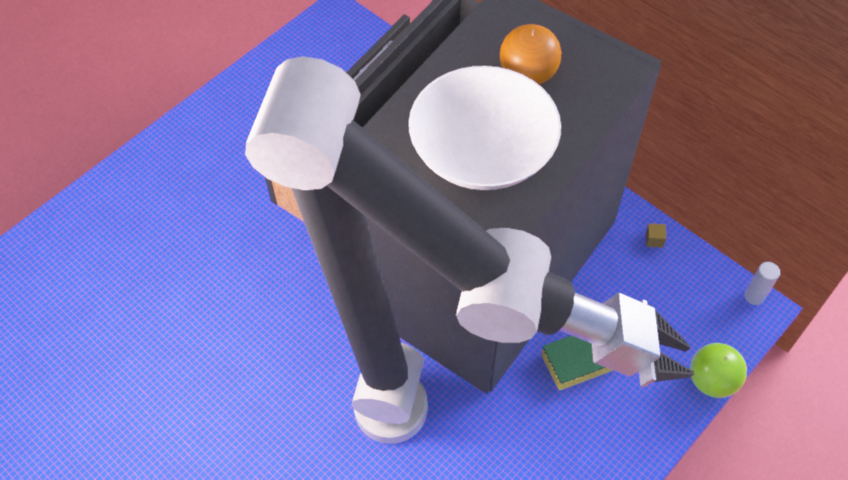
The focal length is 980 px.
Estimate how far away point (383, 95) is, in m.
1.416
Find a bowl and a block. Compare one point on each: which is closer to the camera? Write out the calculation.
Bowl: at (484, 127), depth ≈ 129.0 cm
Block: at (656, 235), depth ≈ 164.6 cm
Compare the depths: 129.0 < 164.6
Closer: bowl
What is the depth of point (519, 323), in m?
1.020
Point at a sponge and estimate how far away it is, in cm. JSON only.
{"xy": [571, 361], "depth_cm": 152.3}
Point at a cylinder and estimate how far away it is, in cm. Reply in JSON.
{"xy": [762, 283], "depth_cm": 154.9}
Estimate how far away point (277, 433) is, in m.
1.499
